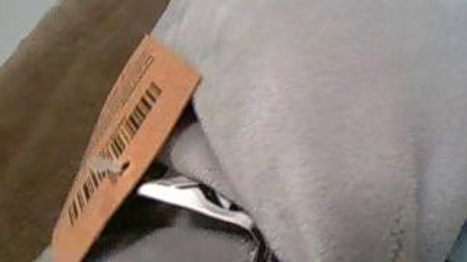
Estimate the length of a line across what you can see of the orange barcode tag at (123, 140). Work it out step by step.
Real span ≈ 5.1 cm
Edge pixels: (53, 258), (175, 55)
Span in pixels = sqrt((175 - 53)^2 + (258 - 55)^2) = 237 px
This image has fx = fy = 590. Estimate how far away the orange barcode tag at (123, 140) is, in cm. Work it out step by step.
Distance = focal length * real span / span in pixels = 590 * 5.1 / 237 = 12.7 cm
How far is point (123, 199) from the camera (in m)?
0.112
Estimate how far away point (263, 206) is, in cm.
7.4
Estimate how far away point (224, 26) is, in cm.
10.3
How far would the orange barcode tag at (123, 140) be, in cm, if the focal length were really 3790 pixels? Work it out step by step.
Distance = focal length * real span / span in pixels = 3790 * 5.1 / 237 = 81.6 cm
